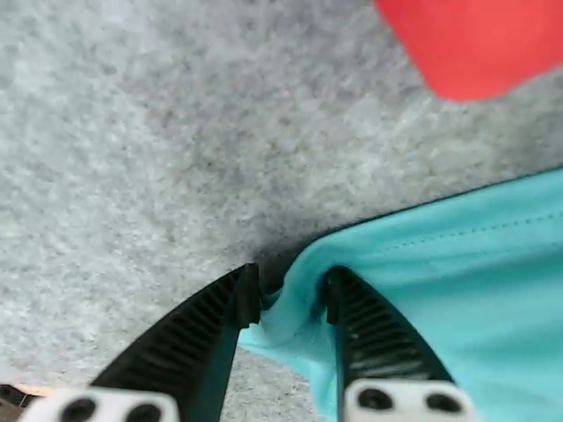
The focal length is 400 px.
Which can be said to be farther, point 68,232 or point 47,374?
point 47,374

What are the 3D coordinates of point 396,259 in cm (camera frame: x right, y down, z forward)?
(3.4, 1.4, 11.1)

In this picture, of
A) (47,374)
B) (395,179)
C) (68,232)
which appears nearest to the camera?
(395,179)

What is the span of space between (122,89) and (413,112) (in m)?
0.064

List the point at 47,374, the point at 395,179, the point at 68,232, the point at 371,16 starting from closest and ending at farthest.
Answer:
the point at 371,16, the point at 395,179, the point at 68,232, the point at 47,374

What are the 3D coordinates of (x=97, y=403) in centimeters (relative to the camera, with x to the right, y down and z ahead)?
(-3.1, 3.5, 7.2)

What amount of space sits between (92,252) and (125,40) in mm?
70

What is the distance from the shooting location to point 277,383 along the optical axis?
16.7 centimetres

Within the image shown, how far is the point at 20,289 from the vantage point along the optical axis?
14.4 cm

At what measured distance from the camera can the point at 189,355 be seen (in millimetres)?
89

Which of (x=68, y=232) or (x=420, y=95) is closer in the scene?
(x=420, y=95)

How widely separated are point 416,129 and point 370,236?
31 mm

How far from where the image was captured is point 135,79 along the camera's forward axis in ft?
0.286

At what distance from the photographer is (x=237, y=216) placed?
10.9 cm

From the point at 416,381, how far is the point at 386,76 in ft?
0.196

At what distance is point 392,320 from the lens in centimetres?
9.3

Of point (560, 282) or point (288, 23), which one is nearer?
point (288, 23)

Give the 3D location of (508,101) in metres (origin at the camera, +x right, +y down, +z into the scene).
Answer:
(0.048, -0.022, 0.082)

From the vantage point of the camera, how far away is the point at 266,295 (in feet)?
0.408

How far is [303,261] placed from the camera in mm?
110

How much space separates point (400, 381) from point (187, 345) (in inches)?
1.82

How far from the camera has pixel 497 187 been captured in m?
0.093

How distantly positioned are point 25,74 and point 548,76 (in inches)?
4.29
